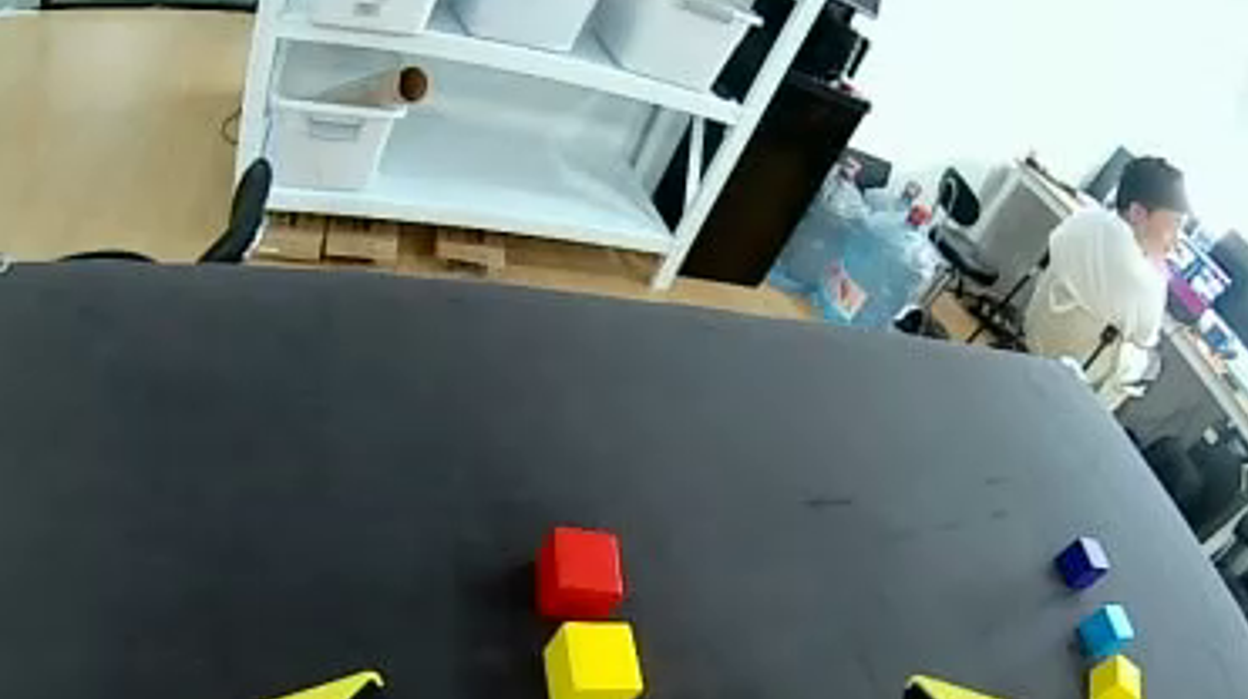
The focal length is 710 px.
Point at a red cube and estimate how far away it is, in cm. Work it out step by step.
Pixel: (580, 569)
Opposite edges: (536, 574), (624, 574)
Size in pixels = 624 − 536 = 88 px
Actual size ≈ 3.8 cm
Depth = focal length × actual size / size in pixels = 710 × 3.8 / 88 = 30.7 cm
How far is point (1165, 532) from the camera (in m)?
0.665
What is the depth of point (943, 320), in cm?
263.6
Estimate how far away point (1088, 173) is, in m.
2.812
